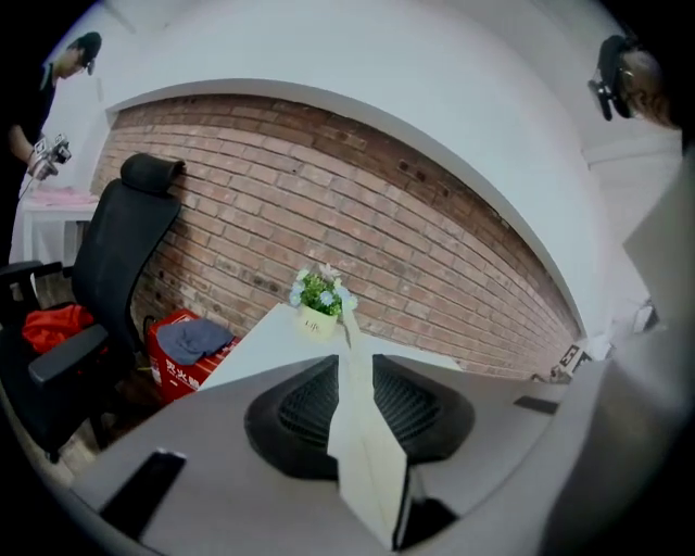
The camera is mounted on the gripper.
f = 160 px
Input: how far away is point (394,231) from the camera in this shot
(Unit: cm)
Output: 56.1 cm from the camera.
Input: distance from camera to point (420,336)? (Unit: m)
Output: Point (420,336) sits about 0.648 m away.
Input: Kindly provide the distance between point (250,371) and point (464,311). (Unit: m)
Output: Estimated: 0.805 m.
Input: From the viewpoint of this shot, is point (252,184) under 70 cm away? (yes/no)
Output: Yes.
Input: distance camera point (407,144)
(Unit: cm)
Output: That's 50.1 cm.
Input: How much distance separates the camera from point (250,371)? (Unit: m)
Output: It's roughly 0.249 m from the lens.
